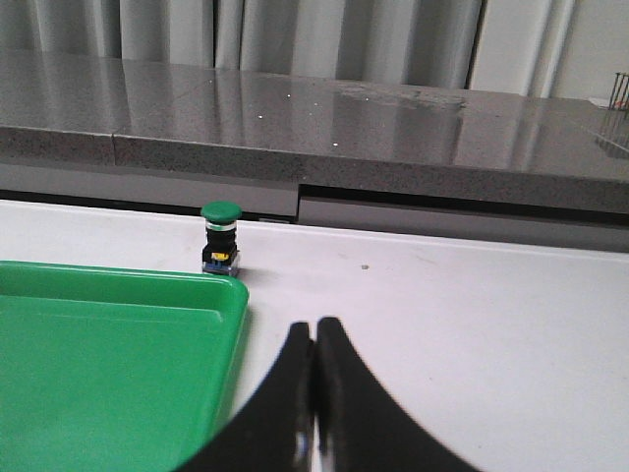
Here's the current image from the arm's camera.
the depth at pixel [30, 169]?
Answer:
62 cm
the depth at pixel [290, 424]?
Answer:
7 cm
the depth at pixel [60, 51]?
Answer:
114 cm
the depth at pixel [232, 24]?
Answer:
111 cm
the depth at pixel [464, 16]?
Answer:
110 cm
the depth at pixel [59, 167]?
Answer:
62 cm
